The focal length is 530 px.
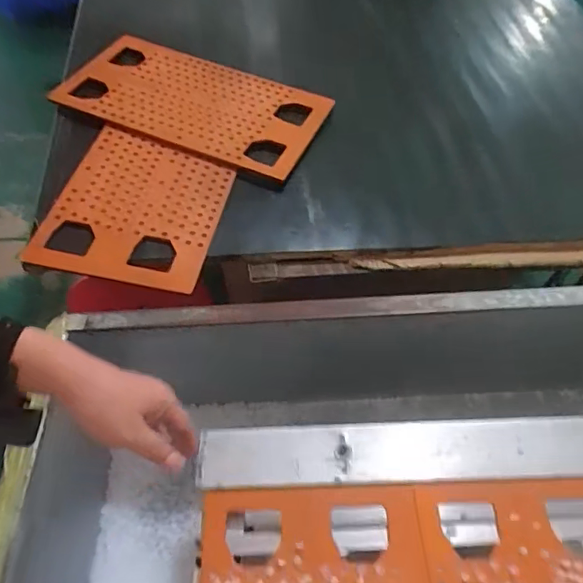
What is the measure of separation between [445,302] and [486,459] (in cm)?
18.4

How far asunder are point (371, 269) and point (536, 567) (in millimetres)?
409

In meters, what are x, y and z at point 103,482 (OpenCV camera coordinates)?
(-0.260, 0.264, 0.729)

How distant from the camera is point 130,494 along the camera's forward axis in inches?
28.66

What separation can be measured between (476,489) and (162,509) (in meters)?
0.414

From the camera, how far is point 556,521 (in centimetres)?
56.8

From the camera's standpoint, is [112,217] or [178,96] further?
[178,96]

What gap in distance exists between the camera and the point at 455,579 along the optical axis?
0.541 meters

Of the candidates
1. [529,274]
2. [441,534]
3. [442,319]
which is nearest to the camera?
[441,534]

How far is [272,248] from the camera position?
74.6 centimetres

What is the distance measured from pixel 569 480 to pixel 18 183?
6.404 feet

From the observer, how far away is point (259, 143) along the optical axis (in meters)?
0.863

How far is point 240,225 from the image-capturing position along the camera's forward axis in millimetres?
765

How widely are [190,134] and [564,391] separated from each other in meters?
0.699

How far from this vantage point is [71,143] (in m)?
0.876

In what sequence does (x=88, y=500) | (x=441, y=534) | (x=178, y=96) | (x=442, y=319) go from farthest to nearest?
(x=178, y=96), (x=88, y=500), (x=442, y=319), (x=441, y=534)

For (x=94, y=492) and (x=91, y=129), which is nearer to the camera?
(x=94, y=492)

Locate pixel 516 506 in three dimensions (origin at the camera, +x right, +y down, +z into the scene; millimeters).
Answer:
(245, 233, 572)

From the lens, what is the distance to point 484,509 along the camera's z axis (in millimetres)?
573

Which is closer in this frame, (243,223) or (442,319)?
(442,319)

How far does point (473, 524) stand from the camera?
22.39 inches

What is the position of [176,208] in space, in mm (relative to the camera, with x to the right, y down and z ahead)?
(-166, -121, 764)

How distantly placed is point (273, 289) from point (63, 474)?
38.4cm
